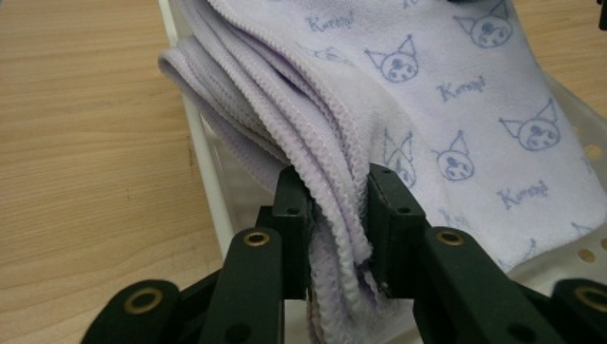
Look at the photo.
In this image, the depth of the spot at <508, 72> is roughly 166 mm.
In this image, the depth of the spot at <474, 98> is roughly 163 mm.
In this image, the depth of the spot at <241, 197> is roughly 211 mm.
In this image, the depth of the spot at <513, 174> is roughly 151 mm.
